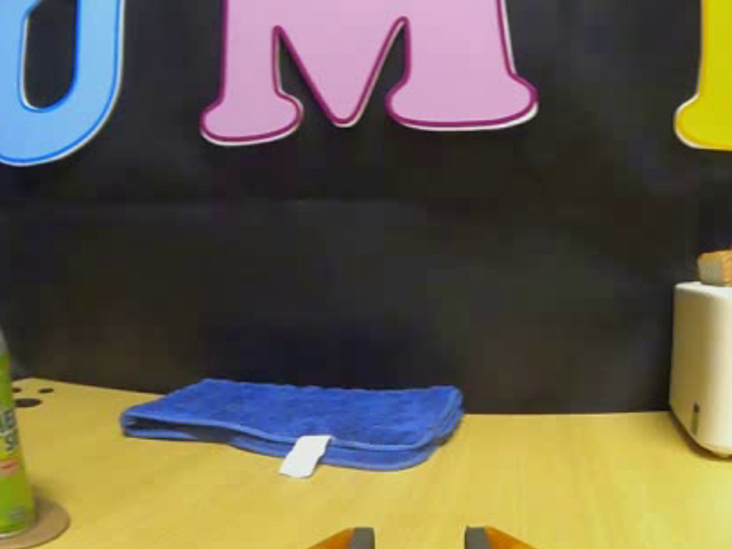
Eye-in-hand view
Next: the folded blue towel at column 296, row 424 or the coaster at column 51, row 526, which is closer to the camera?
the coaster
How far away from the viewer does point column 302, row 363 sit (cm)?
71.2 centimeters
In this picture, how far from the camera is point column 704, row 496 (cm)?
35.6 centimeters
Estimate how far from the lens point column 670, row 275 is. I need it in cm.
58.4 centimeters
